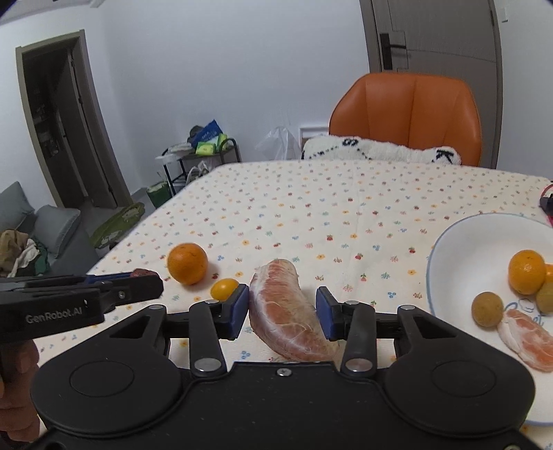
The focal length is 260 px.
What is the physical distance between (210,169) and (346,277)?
68.67 inches

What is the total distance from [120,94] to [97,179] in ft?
3.210

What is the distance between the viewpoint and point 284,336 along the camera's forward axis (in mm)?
103

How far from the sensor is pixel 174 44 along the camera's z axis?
149.0 cm

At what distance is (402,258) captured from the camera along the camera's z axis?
226 millimetres

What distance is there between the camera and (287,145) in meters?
1.505

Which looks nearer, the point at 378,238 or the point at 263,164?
the point at 378,238

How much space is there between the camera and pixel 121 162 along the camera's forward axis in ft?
7.272

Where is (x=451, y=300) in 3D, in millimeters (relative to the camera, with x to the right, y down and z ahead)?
(124, 53, 158)

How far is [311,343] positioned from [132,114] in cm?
264.2

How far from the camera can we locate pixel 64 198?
246.9cm

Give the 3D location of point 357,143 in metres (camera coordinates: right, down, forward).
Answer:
(0.202, -0.238, 0.674)

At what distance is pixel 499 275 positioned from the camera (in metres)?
0.169

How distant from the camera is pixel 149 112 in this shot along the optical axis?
1.920 meters

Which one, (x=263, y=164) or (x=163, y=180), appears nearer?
(x=263, y=164)

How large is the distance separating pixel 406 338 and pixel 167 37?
228.4 cm

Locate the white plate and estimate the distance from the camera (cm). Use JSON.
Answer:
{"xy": [459, 249], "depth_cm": 18.2}

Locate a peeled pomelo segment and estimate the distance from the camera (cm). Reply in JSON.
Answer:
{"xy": [287, 312], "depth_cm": 11.4}

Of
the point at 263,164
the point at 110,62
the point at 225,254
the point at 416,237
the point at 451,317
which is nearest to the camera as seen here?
the point at 451,317
